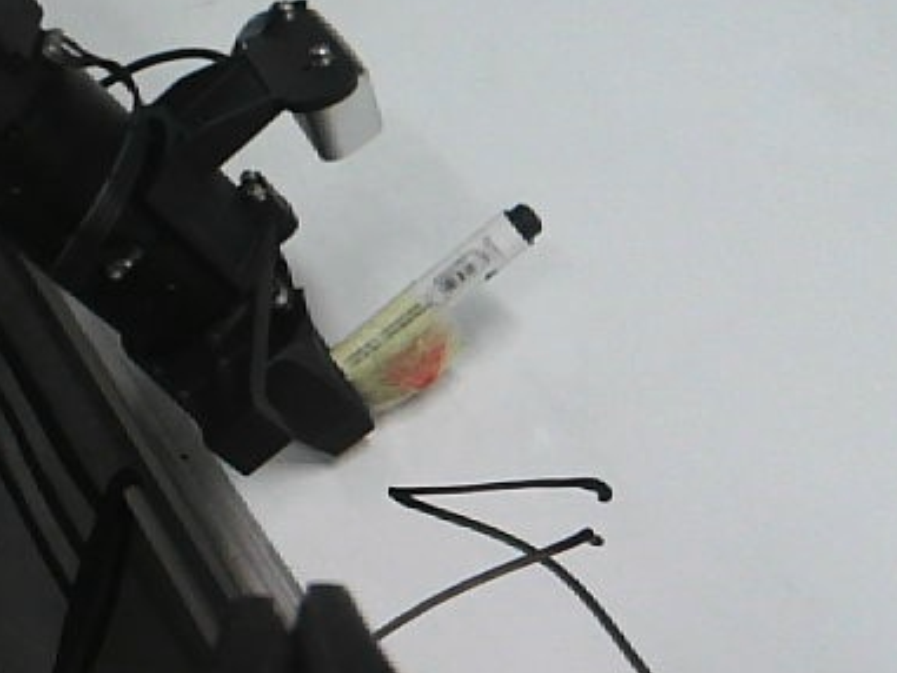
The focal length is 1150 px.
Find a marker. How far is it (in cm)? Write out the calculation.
Position in the image: (399, 354)
Opposite edges: (357, 387), (535, 237)
Size in the image = √((535 - 357)² + (387 - 237)²) = 233 px
Real size ≈ 8.5 cm
Distance = focal length × real size / size in the image = 1150 × 8.5 / 233 = 42.0 cm
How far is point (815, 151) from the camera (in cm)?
41.9
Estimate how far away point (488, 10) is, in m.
0.510
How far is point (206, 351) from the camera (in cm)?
35.6
